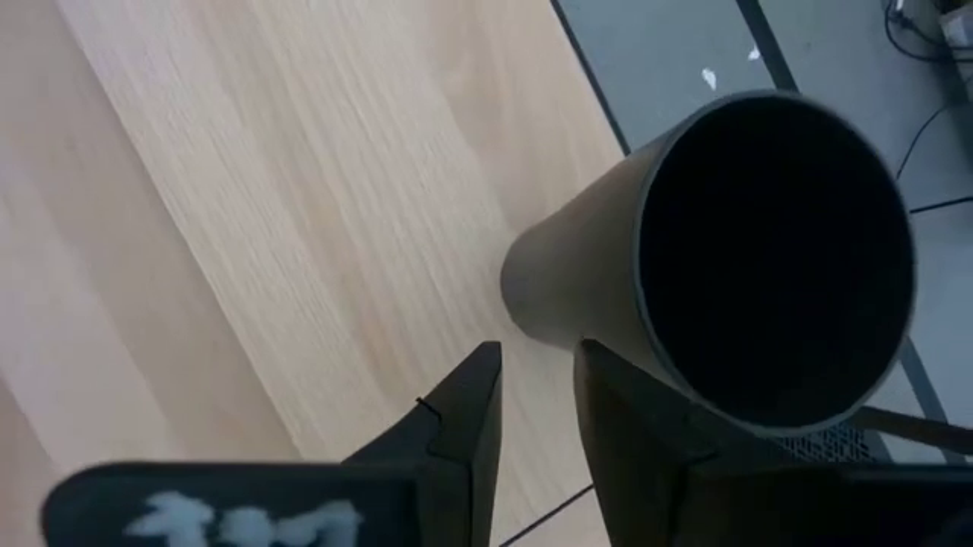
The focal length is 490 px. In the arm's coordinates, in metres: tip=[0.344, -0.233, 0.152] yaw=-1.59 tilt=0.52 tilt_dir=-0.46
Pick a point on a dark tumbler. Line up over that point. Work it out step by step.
Dark tumbler: pixel (785, 198)
Where the gripper would land: (453, 342)
Offset right in the picture ≈ 0.071 m
Offset up in the picture ≈ 0.041 m
Picture right, in the arm's axes = (cos(yaw), sin(yaw)) = (cos(-1.59), sin(-1.59)) = (-0.019, -1.000)
Picture up, in the arm's axes = (-sin(yaw), cos(yaw)) = (1.000, -0.019)
Move = offset right * picture right + offset up * picture up = 0.071 * (-0.019, -1.000) + 0.041 * (1.000, -0.019) = (0.040, -0.072) m
Target = tip + move = (0.344, -0.233) + (0.040, -0.072) = (0.384, -0.305) m
Distance to move = sqrt(0.040^2 + (-0.072)^2) = 0.082 m
Lined up before the move (within 0.02 m)? 0.082 >= 0.02, so no
